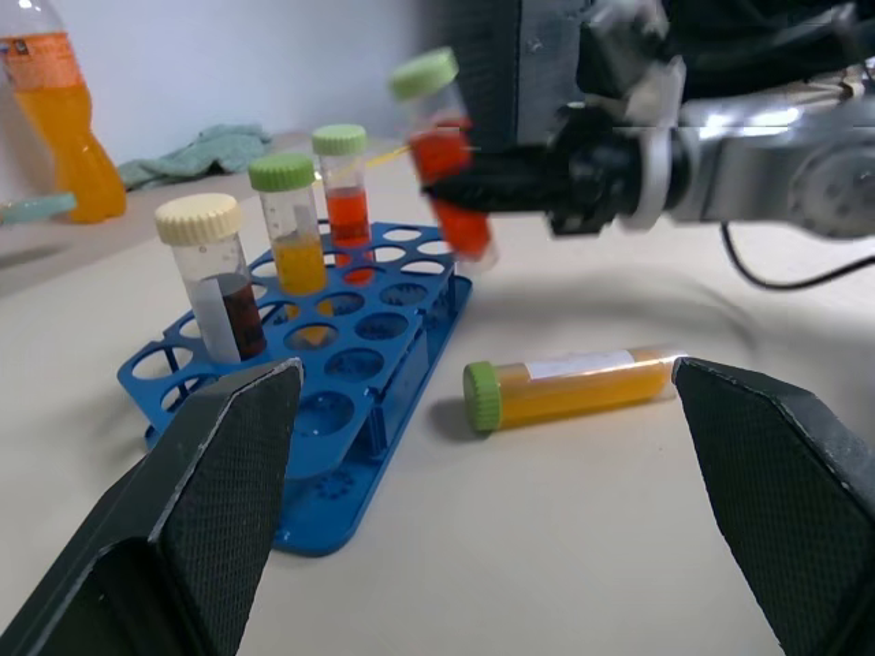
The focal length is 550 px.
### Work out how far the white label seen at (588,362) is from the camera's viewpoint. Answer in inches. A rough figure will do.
11 inches.

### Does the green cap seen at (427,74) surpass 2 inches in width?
No.

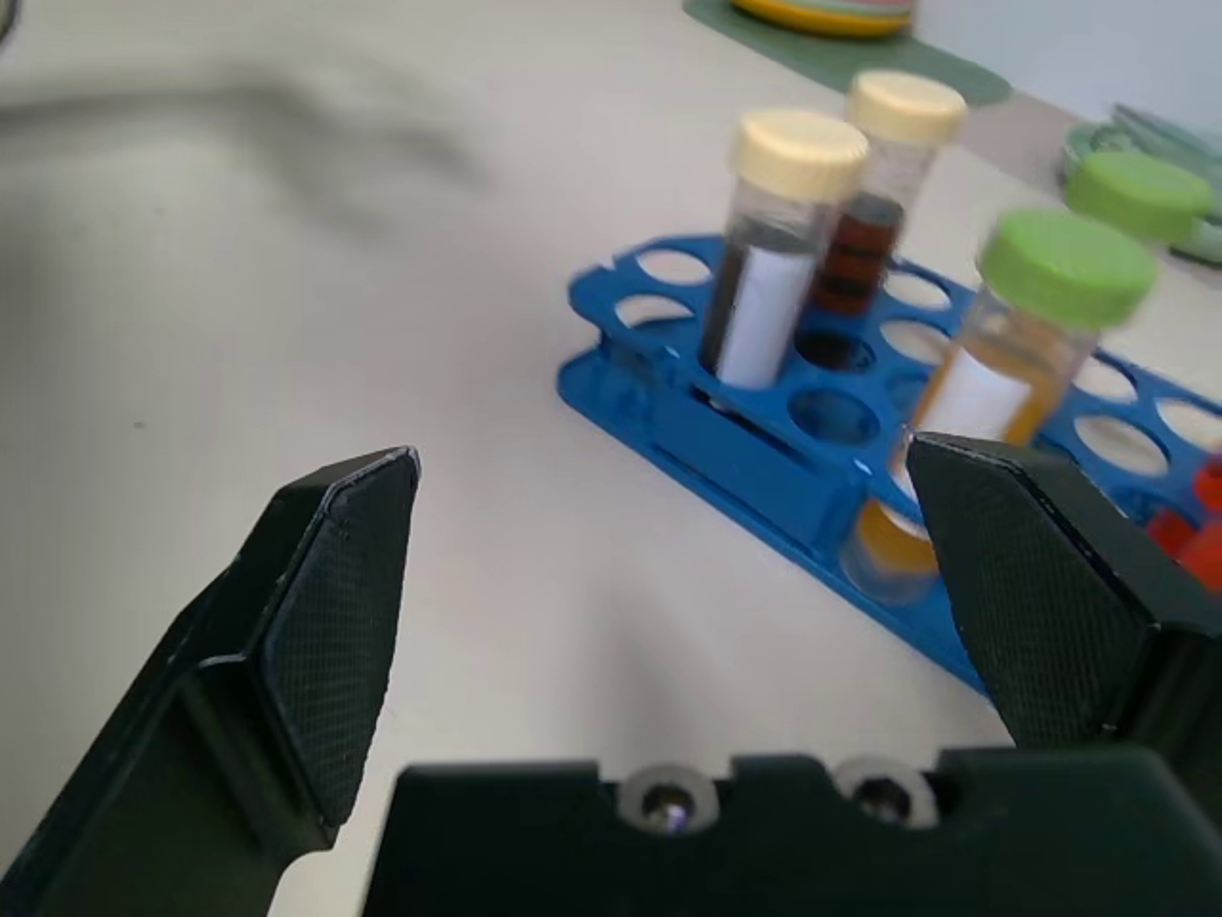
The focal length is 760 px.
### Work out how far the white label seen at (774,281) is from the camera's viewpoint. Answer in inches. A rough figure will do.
8 inches.

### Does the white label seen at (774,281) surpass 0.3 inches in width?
Yes.

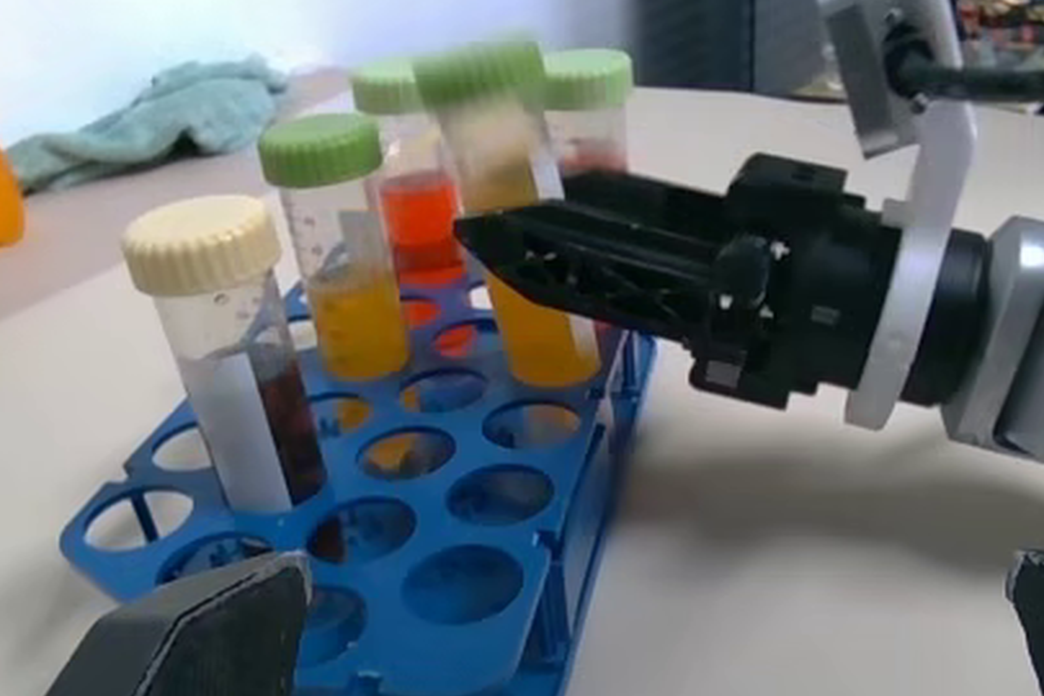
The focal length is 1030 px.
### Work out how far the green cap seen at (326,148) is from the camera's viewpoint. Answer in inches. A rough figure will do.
11 inches.

